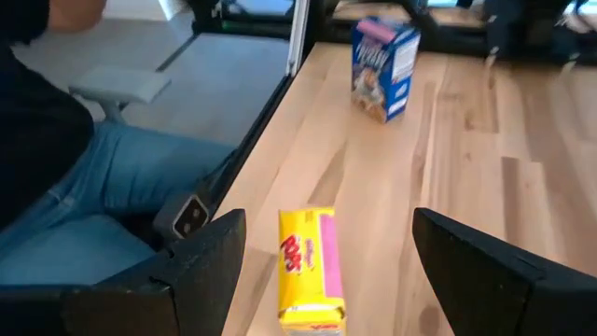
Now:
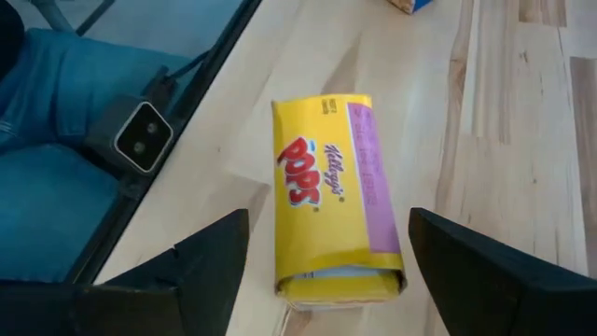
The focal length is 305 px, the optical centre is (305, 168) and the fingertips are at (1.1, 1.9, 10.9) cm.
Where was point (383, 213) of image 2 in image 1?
[335, 276]
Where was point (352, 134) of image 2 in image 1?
[320, 233]
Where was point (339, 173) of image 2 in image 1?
[311, 255]
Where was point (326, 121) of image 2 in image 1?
[307, 226]
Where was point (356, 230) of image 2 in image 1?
[319, 285]
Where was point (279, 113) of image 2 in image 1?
[282, 219]
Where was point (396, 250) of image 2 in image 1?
[341, 296]
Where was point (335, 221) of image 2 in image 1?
[308, 281]
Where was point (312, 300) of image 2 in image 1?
[297, 323]
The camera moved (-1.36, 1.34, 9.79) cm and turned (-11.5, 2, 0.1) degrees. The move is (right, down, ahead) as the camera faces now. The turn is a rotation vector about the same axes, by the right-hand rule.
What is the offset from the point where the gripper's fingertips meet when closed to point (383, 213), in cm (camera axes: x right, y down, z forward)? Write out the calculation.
In image 1: (335, 276)
Lens distortion: small
With the camera's turn undone = (335, 276) rotated by (11.5, -2, -0.1) degrees = (323, 211)
Shift in x = 323 - 383 = -60 px
Pixels from centre = 323 - 305 = 18 px
Depth = (focal length * move right - pixels from centre * move ahead) / shift = (305 * (-1.36) - 18 * 9.79) / (-60) = (-414.8 - 176.22) / (-60) = -591.02 / (-60) = 9.9 cm
Right of the camera = (x - centre x) * depth / focal length = (383 - 305) * 9.9 / 305 = 2.5 cm
Down from the camera = (y - centre y) * depth / focal length = (213 - 168) * 9.9 / 305 = 1.5 cm
Offset = (right, down, depth) - fingertips = (2.5, 1.5, 9.9) - (1.1, 1.9, 10.9) = (1.4, -0.4, -1.0) cm
Between the fingers? yes
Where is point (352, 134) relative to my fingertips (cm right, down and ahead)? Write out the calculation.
In image 1: (320, 233)
Lens distortion: small
With the camera's turn undone = (320, 233) rotated by (11.5, -2, -0.1) degrees = (309, 171)
Shift in x = 309 - 352 = -43 px
Pixels from centre = 309 - 305 = 4 px
Depth = (focal length * move right - pixels from centre * move ahead) / shift = (305 * (-1.36) - 4 * 9.79) / (-43) = (-414.8 - 39.16) / (-43) = -453.96 / (-43) = 10.6 cm
Right of the camera = (x - centre x) * depth / focal length = (352 - 305) * 10.6 / 305 = 1.6 cm
Down from the camera = (y - centre y) * depth / focal length = (134 - 168) * 10.6 / 305 = -1.2 cm
Offset = (right, down, depth) - fingertips = (1.6, -1.2, 10.6) - (1.1, 1.9, 10.9) = (0.5, -3.1, -0.3) cm
Between the fingers? no
